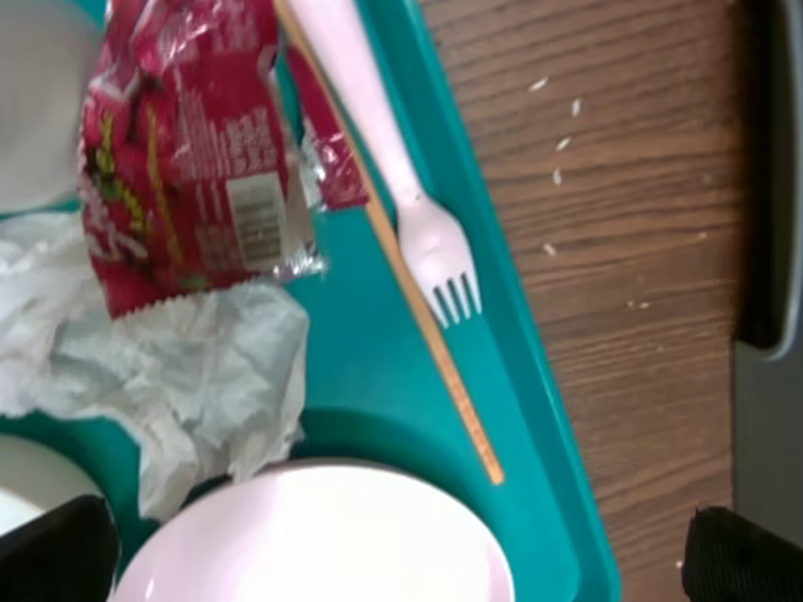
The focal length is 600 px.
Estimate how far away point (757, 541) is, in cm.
7.9
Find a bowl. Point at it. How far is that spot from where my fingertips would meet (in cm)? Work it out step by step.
Where the fingertips would meet: pixel (396, 530), depth ≈ 9.5 cm
Bowl: pixel (333, 556), depth ≈ 28.7 cm
Ahead = object depth − fingertip depth = 28.7 − 9.5 = 19.2 cm
Right of the fingertips ≈ -3.2 cm
Down from the fingertips ≈ 8.1 cm
Distance = √(ahead² + right² + down²) = √(19.2² + (-3.2)² + 8.1²) = 21.1 cm
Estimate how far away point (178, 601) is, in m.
0.280
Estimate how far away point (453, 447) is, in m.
0.279
